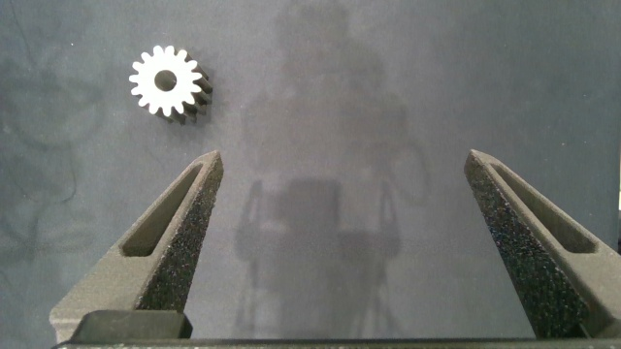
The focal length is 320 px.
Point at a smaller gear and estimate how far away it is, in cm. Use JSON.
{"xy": [173, 88], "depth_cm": 24.1}
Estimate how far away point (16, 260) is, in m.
0.240
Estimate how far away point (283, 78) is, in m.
0.260
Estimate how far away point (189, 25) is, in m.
0.256
